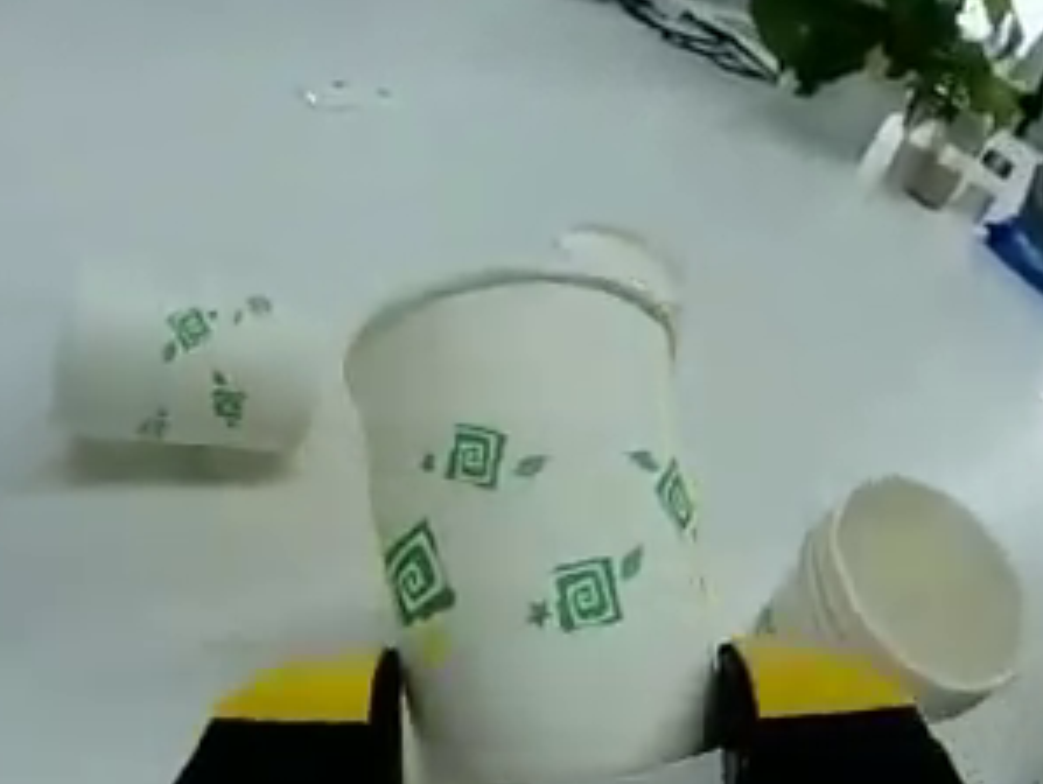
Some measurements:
To keep a tool well away from the white paper cup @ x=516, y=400, on which side of the potted plant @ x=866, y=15 should it wait, right or left in the image?
Answer: right
Would tapping the potted plant from the right move it closer to the middle of the image?
Answer: yes
After a quarter turn clockwise of the image, which of the potted plant or the white paper cup lies closer to the right edge?
Answer: the potted plant
In the OpenGL convention, where the camera looks down the negative z axis, which object has the more negative z value, the potted plant or the white paper cup?
Answer: the potted plant
If a grayscale depth render shows close things white and distant things black, which would be whiter, the white paper cup or the potted plant?
Answer: the white paper cup
